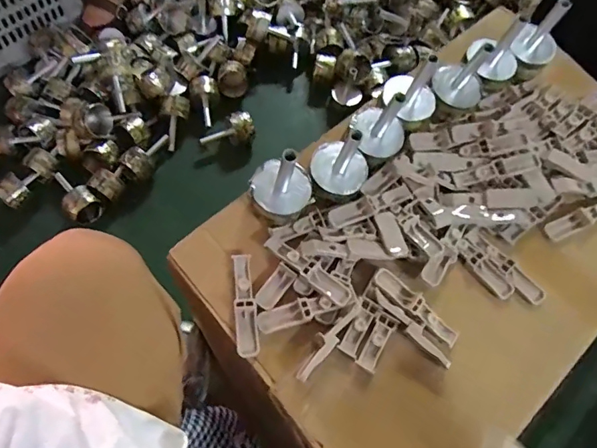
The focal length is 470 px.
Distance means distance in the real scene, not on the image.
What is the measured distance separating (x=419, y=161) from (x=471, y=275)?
0.139 m

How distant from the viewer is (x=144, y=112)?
0.953 m

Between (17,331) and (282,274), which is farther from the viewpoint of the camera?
(282,274)

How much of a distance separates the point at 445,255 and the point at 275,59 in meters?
0.671

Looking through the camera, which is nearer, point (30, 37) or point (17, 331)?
point (17, 331)

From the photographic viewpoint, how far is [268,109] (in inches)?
40.55

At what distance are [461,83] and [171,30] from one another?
73.2 centimetres

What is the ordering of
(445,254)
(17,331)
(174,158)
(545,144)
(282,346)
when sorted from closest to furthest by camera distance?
(17,331) < (282,346) < (445,254) < (545,144) < (174,158)

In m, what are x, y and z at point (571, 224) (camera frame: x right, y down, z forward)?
(0.308, 0.000, 0.546)

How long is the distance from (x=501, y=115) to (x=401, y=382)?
35.5 cm

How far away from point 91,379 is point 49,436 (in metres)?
0.111

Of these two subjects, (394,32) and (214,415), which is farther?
(394,32)

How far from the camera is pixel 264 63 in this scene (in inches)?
39.45

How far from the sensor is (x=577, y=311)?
0.506 meters

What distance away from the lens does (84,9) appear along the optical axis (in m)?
0.989

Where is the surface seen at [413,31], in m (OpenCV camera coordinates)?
(0.246, -0.415, 1.017)

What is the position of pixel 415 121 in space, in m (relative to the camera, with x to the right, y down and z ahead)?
(0.132, -0.116, 0.536)

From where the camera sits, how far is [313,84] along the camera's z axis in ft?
3.332

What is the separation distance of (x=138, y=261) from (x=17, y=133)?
70.0 cm

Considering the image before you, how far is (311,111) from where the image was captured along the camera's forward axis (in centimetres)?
106.0

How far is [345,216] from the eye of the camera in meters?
0.498

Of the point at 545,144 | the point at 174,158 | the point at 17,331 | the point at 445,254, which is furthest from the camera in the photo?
the point at 174,158

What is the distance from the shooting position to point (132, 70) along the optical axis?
35.80 inches
